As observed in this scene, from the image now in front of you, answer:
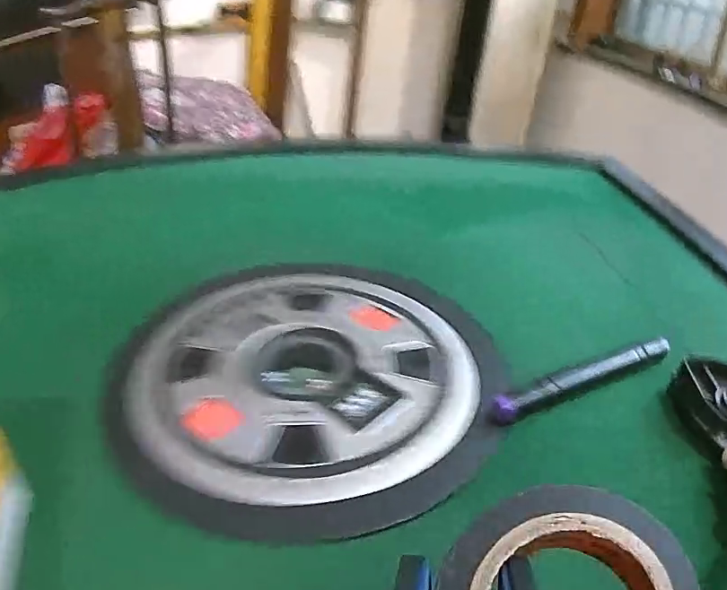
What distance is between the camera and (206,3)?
188.8 centimetres

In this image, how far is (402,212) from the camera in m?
0.513

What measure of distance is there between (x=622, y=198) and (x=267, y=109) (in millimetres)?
1735

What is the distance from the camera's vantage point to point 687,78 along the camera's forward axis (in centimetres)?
135.6

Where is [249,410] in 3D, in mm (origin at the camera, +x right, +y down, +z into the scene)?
(-62, 59, 286)

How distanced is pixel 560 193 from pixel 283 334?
0.413 m

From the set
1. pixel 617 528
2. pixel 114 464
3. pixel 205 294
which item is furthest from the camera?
pixel 205 294

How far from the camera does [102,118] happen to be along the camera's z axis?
177.9cm

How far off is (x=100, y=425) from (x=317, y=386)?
0.126 m

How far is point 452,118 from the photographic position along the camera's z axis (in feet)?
6.351

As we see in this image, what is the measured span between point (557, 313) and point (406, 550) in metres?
0.230

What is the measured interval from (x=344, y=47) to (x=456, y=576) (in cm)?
221.4

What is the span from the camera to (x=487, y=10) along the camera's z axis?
1681 mm

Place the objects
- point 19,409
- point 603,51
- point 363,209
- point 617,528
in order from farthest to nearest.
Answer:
point 603,51
point 363,209
point 19,409
point 617,528

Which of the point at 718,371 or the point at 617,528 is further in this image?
the point at 718,371

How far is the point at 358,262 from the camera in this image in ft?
1.404

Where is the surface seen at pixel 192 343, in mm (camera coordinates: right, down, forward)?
(-107, 26, 334)

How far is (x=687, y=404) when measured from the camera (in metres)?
0.277

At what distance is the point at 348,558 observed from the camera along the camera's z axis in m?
0.212

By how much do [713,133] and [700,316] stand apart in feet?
3.771

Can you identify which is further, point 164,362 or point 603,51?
point 603,51

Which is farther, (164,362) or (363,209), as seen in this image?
(363,209)

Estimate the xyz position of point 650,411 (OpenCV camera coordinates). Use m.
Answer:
(0.174, 0.066, 0.297)
